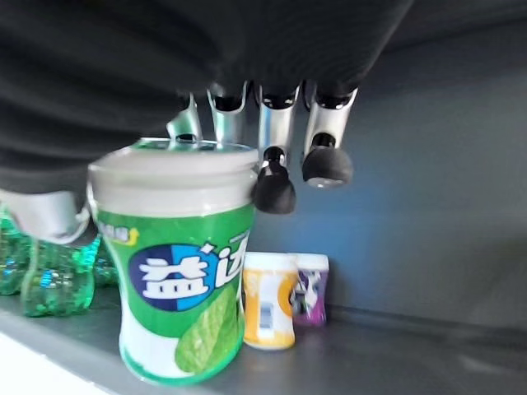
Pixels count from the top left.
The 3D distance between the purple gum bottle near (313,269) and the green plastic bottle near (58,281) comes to 0.314 m.
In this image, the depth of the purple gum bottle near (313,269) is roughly 0.336 m.
